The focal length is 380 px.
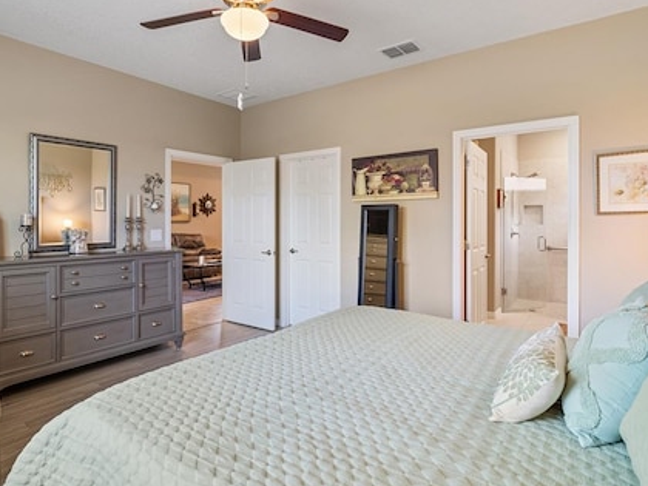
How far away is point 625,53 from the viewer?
107 inches

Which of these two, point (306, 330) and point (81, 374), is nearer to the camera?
point (306, 330)

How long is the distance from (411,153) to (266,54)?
1653 millimetres

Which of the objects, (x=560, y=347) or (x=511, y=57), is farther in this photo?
(x=511, y=57)

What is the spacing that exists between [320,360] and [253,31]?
1.69 meters

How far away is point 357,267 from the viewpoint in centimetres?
415

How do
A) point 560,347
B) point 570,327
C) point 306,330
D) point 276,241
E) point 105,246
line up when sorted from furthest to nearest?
point 276,241 → point 105,246 → point 570,327 → point 306,330 → point 560,347

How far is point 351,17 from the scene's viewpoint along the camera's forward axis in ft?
9.08

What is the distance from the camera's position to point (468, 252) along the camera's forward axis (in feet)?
11.9

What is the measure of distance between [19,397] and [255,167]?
3085 mm

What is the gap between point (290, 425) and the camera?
3.89 feet

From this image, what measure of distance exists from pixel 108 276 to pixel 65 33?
2.03 m

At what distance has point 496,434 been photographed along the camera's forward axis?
3.75 ft

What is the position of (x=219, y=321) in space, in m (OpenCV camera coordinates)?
(-1.37, 1.01, 5.05)

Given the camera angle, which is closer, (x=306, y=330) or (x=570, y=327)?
(x=306, y=330)

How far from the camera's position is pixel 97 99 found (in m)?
3.60

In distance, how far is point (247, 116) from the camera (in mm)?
4955

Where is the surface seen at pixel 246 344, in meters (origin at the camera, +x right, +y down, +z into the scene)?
(-0.38, 0.49, 1.88)

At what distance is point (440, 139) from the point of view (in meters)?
3.57

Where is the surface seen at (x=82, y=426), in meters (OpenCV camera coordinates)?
(-0.75, 0.57, 1.22)

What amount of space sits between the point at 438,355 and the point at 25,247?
3.41 metres

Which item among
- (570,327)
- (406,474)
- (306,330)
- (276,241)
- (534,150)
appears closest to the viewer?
(406,474)

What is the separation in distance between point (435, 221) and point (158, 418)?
3019mm
